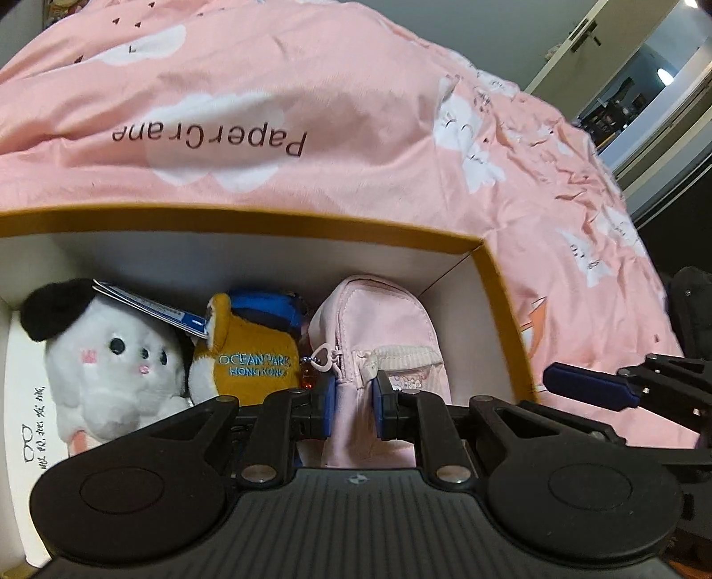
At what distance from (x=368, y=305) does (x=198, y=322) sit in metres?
0.083

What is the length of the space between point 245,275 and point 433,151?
0.248 m

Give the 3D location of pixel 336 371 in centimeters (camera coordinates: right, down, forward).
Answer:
(-0.8, 3.2, 13.4)

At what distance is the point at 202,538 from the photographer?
39mm

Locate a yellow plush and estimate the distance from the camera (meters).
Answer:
(253, 356), 0.142 meters

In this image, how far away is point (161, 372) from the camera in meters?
0.126

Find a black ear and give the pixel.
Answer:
(56,310)

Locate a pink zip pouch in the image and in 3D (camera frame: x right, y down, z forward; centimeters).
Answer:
(378, 324), at (1.1, 1.6, 16.4)

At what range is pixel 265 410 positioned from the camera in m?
0.086

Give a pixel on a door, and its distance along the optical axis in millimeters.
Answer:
(578,53), 1069 millimeters

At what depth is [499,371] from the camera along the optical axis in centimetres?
16.4

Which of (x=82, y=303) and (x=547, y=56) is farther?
(x=547, y=56)

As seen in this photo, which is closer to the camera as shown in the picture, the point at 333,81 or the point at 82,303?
the point at 82,303

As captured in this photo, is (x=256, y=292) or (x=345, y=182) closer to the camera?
(x=256, y=292)

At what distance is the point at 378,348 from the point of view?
15.2cm

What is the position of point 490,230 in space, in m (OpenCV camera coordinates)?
(0.138, -0.064, 0.318)

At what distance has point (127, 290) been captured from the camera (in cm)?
13.3

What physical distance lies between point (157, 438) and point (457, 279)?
173 mm

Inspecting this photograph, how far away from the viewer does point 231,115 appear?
0.749ft

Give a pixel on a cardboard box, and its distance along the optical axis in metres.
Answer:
(266,225), 0.125 metres

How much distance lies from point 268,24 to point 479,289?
0.351m

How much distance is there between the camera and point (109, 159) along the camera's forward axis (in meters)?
0.199
